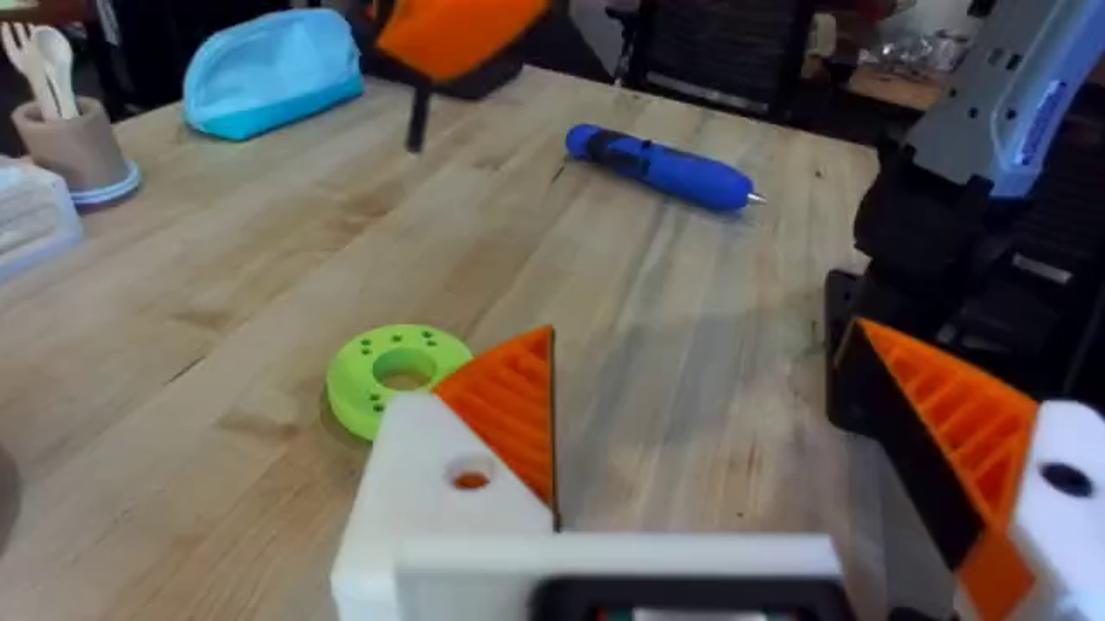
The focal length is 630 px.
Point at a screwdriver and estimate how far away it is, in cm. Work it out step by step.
Pixel: (688, 175)
Endpoints: (657, 189), (672, 149)
Apparent span = sqrt((672 - 657)^2 + (189 - 149)^2) = 43 px
True span ≈ 4.2 cm
Depth = focal length * true span / apparent span = 630 * 4.2 / 43 = 61.5 cm
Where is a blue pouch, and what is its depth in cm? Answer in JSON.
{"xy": [273, 69], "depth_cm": 64.9}
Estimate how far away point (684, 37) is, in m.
1.71
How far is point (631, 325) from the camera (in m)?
0.47
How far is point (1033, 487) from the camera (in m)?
0.13
